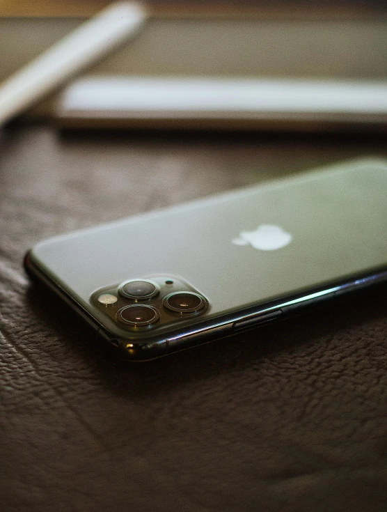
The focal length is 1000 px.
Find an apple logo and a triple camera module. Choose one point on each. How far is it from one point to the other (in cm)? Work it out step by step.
Apple logo: at (264, 237), depth ≈ 36.0 cm
Triple camera module: at (150, 301), depth ≈ 31.6 cm
Difference across the image ≈ 4.4 cm
Depth difference = 36.0 − 31.6 = 4.4 cm
Straight-line distance = √(difference across the image² + depth difference²) = √(4.4² + 4.4²) = 6.2 cm
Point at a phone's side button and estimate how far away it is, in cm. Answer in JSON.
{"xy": [256, 320], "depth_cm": 31.6}
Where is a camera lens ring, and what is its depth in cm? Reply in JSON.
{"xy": [186, 307], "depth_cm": 31.0}
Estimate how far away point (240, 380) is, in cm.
30.3
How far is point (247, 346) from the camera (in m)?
0.316
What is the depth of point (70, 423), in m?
0.286
